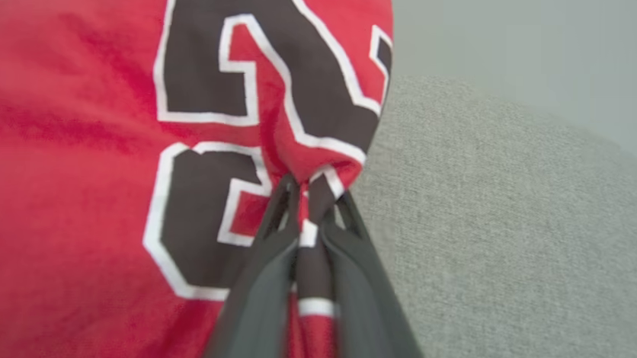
Operator: distance camera the spot at pixel (414, 61)
Robot: Looks like 0.563 m.
Operator: How far is the spot at pixel (429, 235) from where the picture was taken?
Robot: The spot at pixel (429, 235) sits about 0.177 m away.
Operator: What distance separates the spot at pixel (451, 161) from the camera?
Robot: The depth is 0.213 m.
Operator: Which of the spot at pixel (483, 24) or the spot at pixel (590, 345) is the shorter distance from the camera?
Robot: I'd say the spot at pixel (590, 345).
Operator: Tell me the distance from the viewpoint to the spot at pixel (596, 311).
Robot: Somewhere near 0.189 m.
Operator: How distant is the spot at pixel (429, 235) from the spot at pixel (534, 180)?
Robot: Just about 0.098 m.
